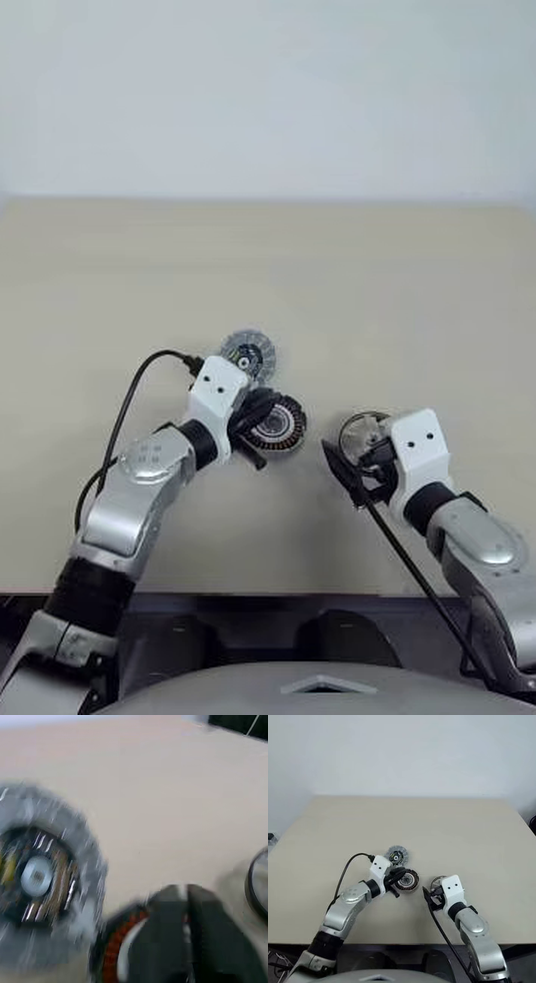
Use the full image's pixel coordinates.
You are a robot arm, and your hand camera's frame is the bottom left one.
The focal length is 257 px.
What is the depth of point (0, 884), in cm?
11.5
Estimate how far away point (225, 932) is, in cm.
6.9
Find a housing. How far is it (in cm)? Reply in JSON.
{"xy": [109, 955], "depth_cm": 15.2}
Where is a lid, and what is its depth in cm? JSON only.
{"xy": [28, 877], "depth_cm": 12.9}
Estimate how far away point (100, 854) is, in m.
0.170
